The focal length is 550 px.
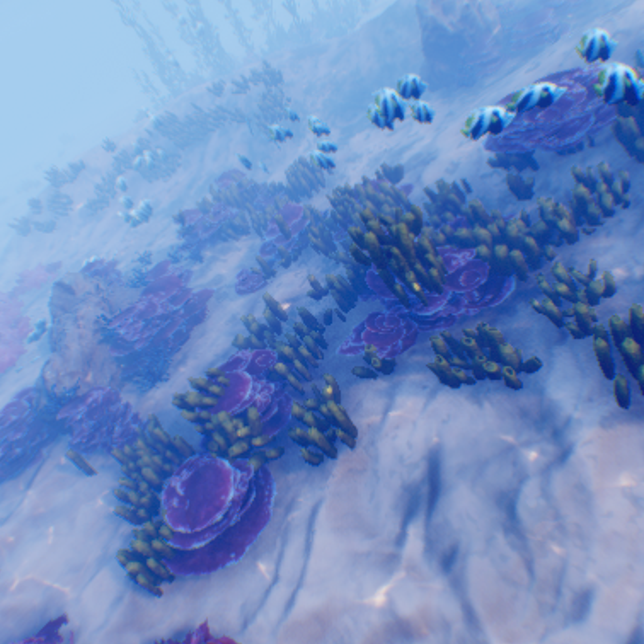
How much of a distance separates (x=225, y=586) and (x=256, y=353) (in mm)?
3478

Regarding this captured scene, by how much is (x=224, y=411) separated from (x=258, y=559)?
2022 mm

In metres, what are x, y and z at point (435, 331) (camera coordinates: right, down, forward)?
(1.63, 0.13, 7.92)

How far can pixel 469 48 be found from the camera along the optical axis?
581 inches

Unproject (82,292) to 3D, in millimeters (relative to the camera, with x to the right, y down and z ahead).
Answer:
(-5560, -703, 12513)

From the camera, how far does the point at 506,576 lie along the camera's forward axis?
17.7 ft

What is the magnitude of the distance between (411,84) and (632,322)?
4729mm

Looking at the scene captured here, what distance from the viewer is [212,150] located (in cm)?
2024

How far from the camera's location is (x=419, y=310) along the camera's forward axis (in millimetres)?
7652

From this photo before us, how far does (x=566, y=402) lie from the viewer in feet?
20.4

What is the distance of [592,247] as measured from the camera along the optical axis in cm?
718

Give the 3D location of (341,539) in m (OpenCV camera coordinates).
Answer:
(0.22, 2.57, 6.51)

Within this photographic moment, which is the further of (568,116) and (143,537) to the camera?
(568,116)

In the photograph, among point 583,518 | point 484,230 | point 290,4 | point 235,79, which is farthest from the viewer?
point 290,4

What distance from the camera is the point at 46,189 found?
23.2m

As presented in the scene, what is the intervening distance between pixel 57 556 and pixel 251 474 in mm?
3523

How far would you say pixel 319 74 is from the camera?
62.0 ft

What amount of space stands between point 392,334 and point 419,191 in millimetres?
4060

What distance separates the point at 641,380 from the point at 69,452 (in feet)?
27.8

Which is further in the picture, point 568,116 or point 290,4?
point 290,4

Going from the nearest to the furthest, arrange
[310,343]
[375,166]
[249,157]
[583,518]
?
1. [583,518]
2. [310,343]
3. [375,166]
4. [249,157]

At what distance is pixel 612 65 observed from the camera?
552 centimetres

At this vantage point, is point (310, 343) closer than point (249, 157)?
Yes
